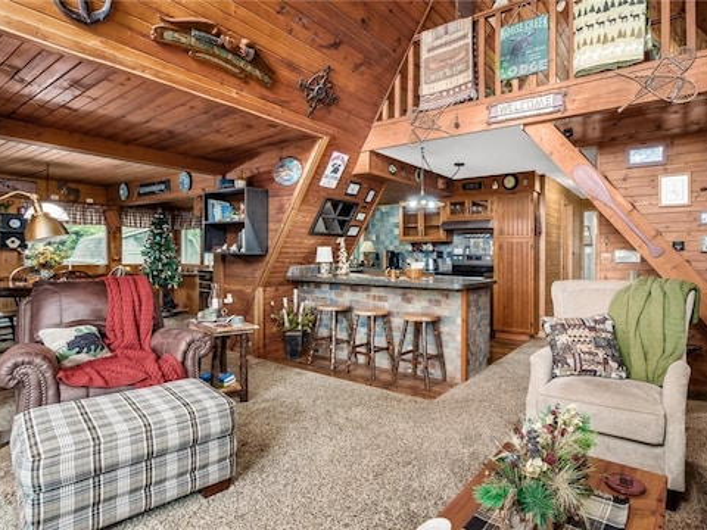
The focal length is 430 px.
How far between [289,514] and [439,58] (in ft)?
12.7

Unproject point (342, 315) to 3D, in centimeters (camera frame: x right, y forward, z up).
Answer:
(-12, 504, -59)

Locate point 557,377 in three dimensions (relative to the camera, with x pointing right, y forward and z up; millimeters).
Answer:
(1215, 2456, -670)

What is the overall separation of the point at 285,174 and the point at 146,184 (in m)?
3.94

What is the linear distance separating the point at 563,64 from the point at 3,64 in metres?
6.33

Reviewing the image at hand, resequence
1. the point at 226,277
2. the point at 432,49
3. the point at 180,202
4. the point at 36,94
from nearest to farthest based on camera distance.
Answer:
the point at 36,94 → the point at 432,49 → the point at 226,277 → the point at 180,202

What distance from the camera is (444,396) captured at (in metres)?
3.53

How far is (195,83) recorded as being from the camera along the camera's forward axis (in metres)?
3.04

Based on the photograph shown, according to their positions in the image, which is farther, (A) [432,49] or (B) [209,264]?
(B) [209,264]

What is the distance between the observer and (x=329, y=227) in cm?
534

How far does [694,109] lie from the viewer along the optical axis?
119 inches

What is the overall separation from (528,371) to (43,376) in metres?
3.87

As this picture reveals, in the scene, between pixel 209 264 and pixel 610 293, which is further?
pixel 209 264

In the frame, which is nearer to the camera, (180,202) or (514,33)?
(514,33)

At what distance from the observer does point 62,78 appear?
3033mm

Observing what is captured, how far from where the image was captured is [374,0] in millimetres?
3557

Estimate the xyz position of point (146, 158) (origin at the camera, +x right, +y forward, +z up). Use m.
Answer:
(-2.16, 4.72, 1.13)

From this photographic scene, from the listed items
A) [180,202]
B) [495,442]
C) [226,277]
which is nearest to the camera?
[495,442]

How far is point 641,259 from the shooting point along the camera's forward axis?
12.9 feet

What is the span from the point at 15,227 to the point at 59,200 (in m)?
0.74

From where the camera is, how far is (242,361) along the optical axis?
3505mm

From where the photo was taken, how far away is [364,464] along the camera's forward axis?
2.41m

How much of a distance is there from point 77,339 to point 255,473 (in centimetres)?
149
